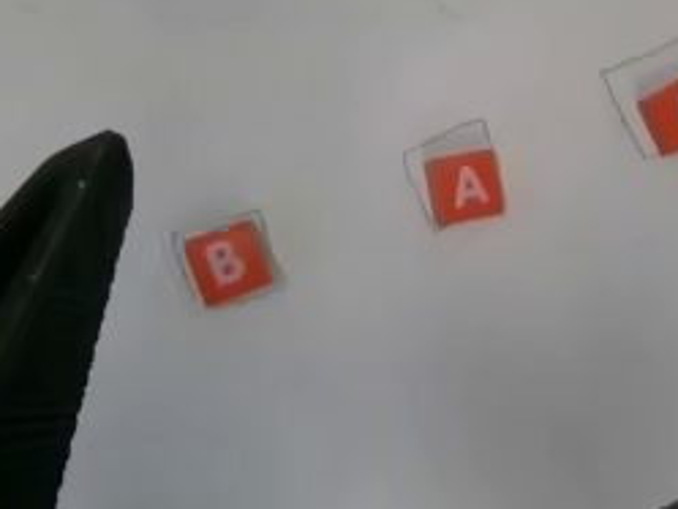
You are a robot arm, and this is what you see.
1. How far off is pixel (80, 83) from the cubes at pixel (469, 186)?
17.5 cm.
2. Give me the range from the camera to the cubes at pixel (469, 186).
39.0 cm.
3. Say the depth of pixel (284, 6).
39.2 cm.
4. How far is pixel (284, 6) to pixel (458, 450)?
21.6 cm.
